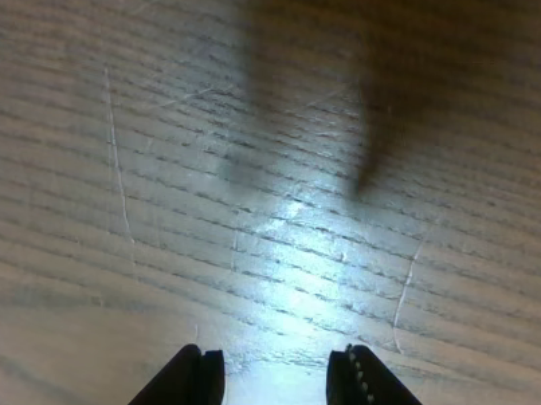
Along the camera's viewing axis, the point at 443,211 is 113 mm out.
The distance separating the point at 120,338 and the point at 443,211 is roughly 114 mm.
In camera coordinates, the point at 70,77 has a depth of 109 mm.
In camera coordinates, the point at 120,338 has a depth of 151 mm.
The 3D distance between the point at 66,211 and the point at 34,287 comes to 36 mm.
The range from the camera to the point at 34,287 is 144 mm.
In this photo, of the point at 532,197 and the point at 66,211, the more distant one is the point at 66,211.
